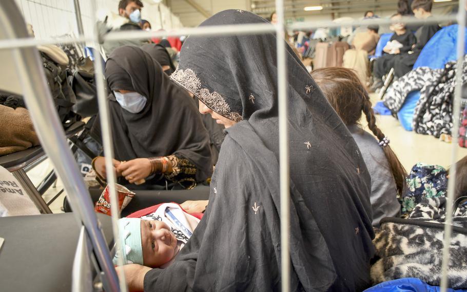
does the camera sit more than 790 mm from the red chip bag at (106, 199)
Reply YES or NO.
YES

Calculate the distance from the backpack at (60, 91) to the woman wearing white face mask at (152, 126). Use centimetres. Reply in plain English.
The backpack at (60, 91) and the woman wearing white face mask at (152, 126) sit about 40.1 cm from each other.

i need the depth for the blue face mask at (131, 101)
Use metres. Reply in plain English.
From the viewpoint of this photo, the blue face mask at (131, 101) is 2.240 m away.

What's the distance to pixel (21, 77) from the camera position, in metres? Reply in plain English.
The estimated depth of pixel (21, 77) from the camera is 0.970 m.

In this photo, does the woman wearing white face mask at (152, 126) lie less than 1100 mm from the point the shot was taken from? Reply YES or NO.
NO

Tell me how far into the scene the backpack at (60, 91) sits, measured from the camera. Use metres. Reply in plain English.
Relative to the camera, the backpack at (60, 91) sits at a depth of 2.133 m.

